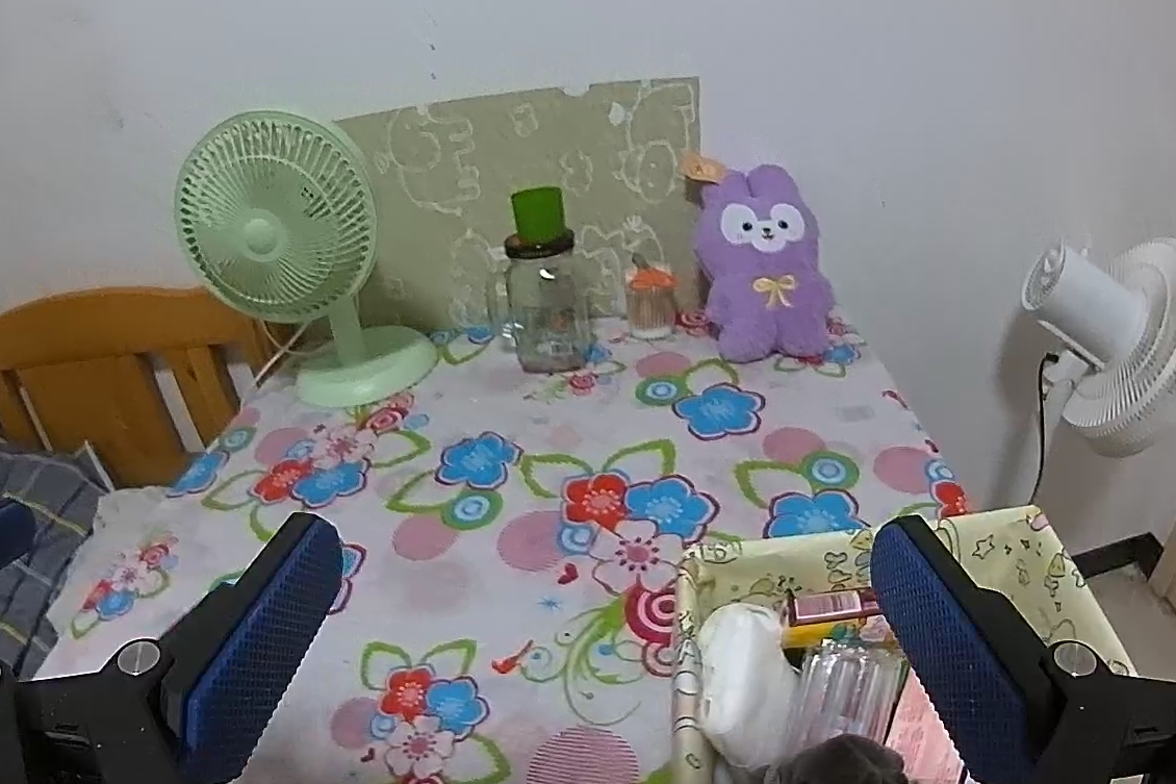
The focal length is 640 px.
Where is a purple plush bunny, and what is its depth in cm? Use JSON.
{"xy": [757, 232], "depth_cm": 65.2}
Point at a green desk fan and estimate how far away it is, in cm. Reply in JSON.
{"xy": [277, 219], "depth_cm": 51.5}
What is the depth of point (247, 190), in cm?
50.4
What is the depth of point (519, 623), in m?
0.375
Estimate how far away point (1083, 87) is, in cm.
64.0
